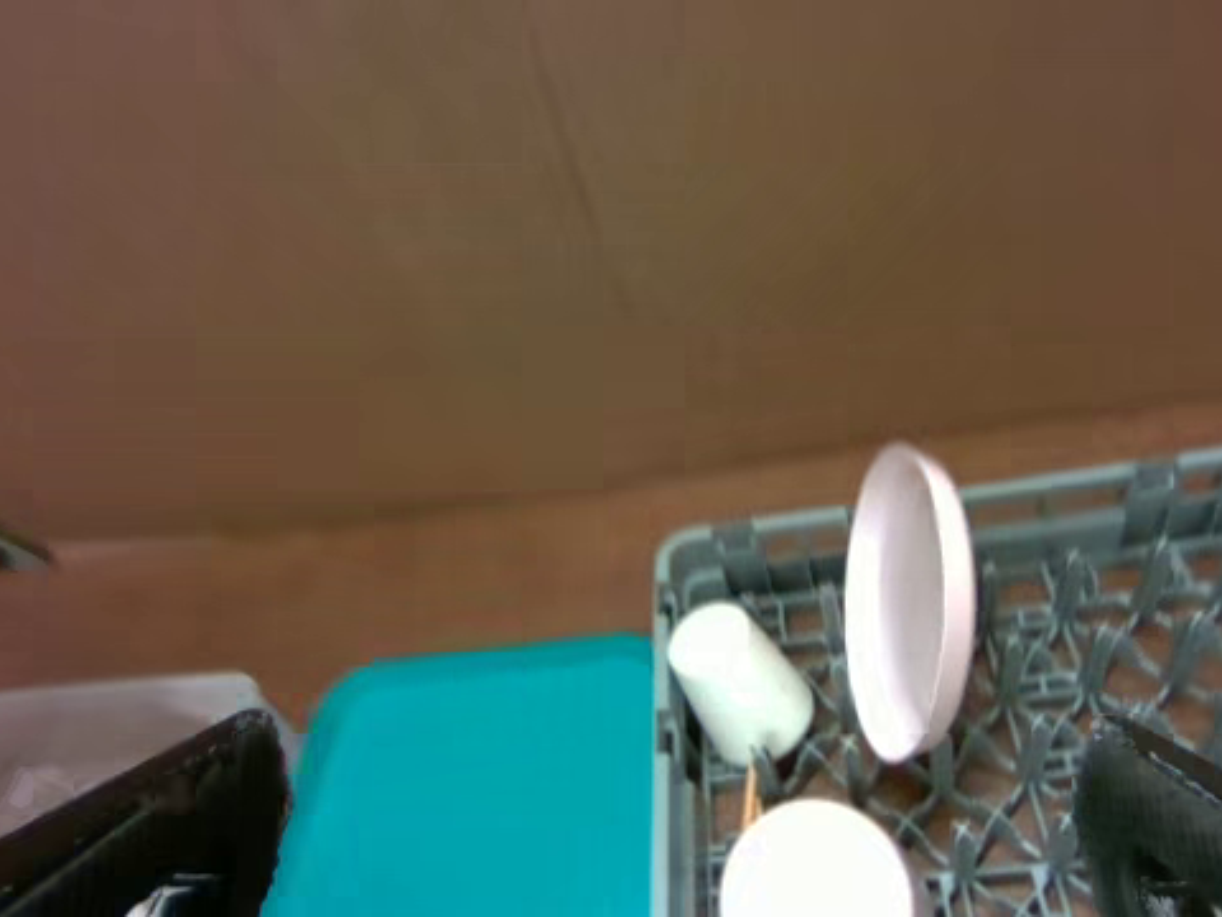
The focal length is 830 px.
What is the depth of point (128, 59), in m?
0.504
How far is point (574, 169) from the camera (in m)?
0.551
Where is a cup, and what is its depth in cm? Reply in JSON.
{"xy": [744, 686], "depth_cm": 50.1}
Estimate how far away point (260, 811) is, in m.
0.090
